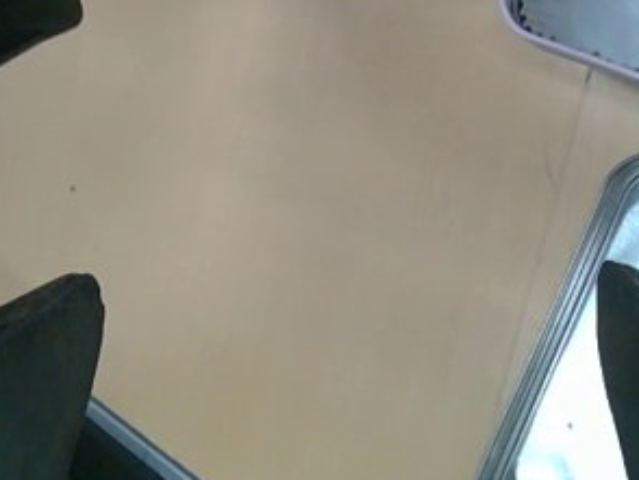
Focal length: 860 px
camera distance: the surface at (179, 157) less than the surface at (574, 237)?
nope
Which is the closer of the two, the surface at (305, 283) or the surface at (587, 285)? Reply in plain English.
Looks like the surface at (587, 285).
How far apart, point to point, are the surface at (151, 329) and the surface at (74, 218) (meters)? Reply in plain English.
They're about 0.101 metres apart.
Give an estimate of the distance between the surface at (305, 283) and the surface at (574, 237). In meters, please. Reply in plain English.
Somewhere around 0.140 metres.
